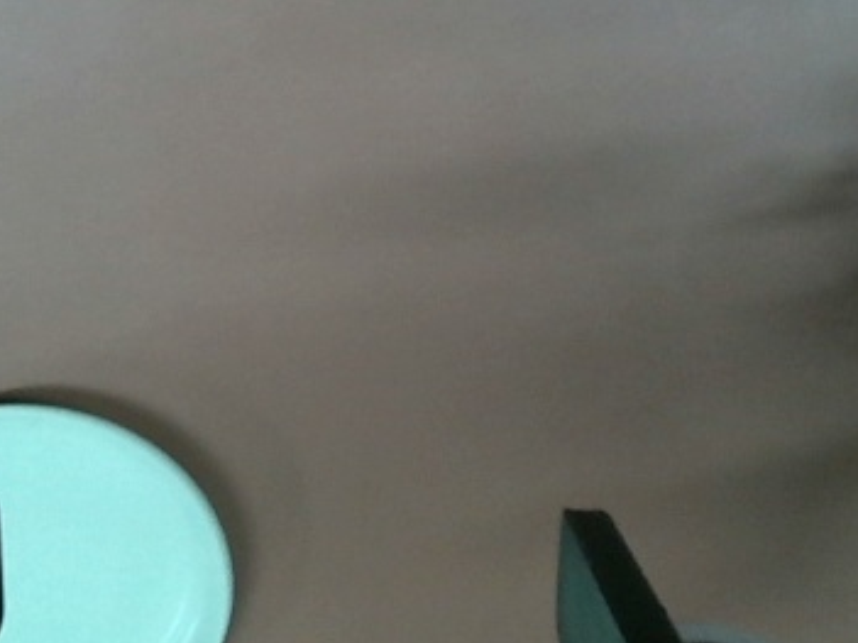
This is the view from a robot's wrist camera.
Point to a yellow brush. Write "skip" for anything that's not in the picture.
skip

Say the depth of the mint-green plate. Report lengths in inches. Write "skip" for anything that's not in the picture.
18.4

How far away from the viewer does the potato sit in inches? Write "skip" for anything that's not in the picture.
skip

